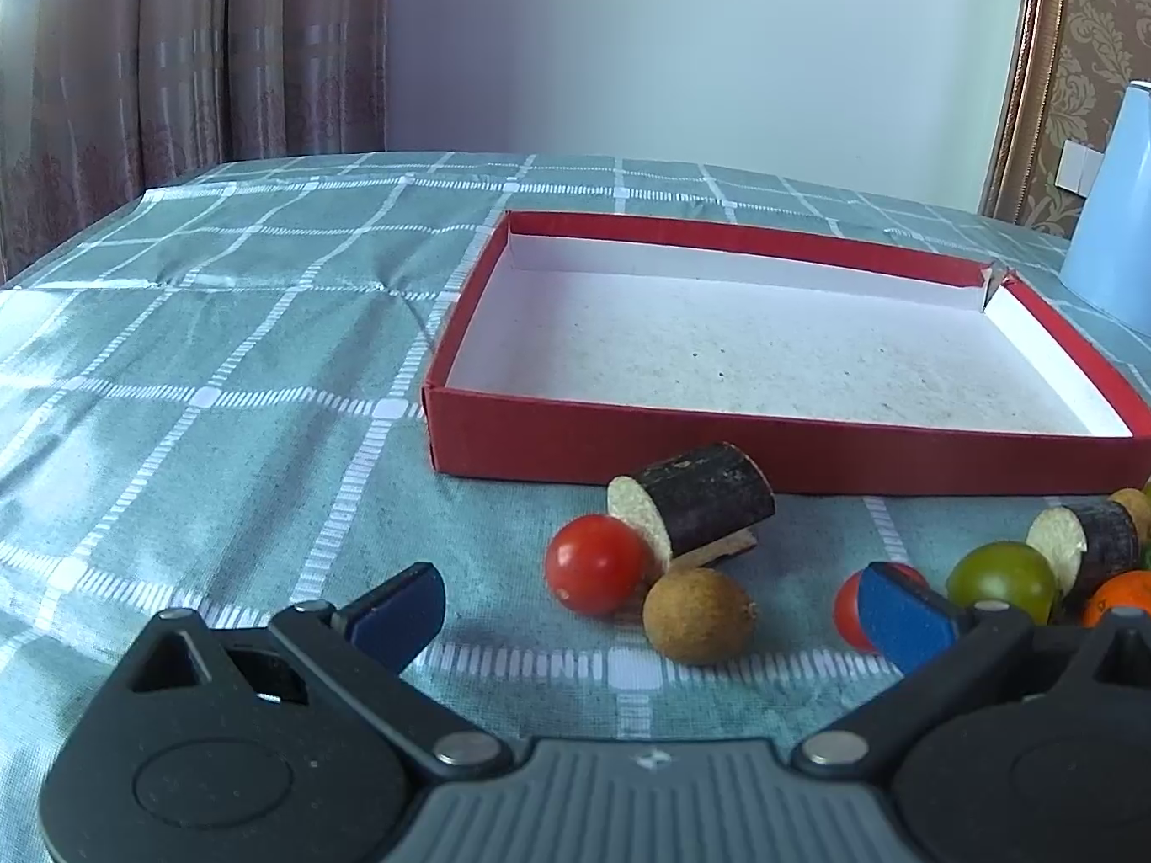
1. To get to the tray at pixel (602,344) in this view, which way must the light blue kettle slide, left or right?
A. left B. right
A. left
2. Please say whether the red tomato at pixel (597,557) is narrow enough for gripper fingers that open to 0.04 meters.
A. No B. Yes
B. Yes
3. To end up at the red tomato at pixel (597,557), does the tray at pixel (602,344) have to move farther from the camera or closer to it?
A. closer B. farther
A. closer
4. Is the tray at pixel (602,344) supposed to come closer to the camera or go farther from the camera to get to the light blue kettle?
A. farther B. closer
A. farther
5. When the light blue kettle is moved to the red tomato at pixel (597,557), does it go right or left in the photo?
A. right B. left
B. left
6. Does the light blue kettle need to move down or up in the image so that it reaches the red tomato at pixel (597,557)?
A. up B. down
B. down
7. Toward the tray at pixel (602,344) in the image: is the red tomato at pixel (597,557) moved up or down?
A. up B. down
A. up
